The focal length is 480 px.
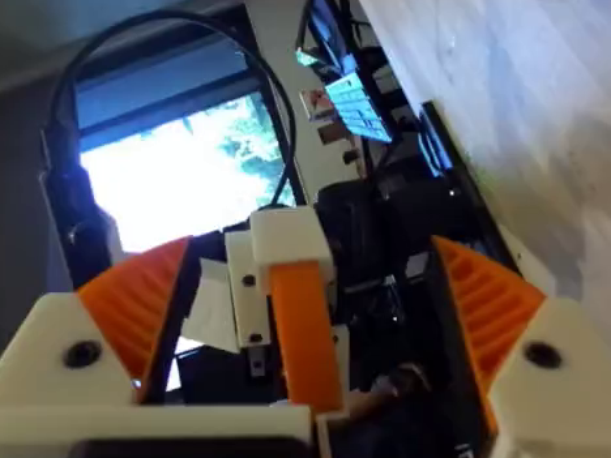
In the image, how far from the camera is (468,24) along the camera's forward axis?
0.310 meters

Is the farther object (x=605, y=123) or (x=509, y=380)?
(x=605, y=123)

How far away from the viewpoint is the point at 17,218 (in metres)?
2.433

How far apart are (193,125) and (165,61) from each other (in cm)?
40.4

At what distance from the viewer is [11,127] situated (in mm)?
2475

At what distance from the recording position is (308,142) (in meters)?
2.737

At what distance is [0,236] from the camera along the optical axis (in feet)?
7.886

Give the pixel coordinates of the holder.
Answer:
[287,249]

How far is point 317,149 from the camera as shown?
107.91 inches

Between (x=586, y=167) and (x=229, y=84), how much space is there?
2822 millimetres

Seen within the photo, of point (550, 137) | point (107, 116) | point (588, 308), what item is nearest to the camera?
point (550, 137)

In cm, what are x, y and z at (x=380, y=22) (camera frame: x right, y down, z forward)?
(8.7, -24.1, 55.4)

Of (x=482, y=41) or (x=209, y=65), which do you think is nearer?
(x=482, y=41)

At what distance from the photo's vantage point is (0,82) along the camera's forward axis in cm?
245.7

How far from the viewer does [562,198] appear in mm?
267

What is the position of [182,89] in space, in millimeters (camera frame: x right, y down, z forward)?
(-736, -835, 2830)

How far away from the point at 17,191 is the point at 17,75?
2.016 ft

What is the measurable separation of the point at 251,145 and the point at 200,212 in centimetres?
52.1
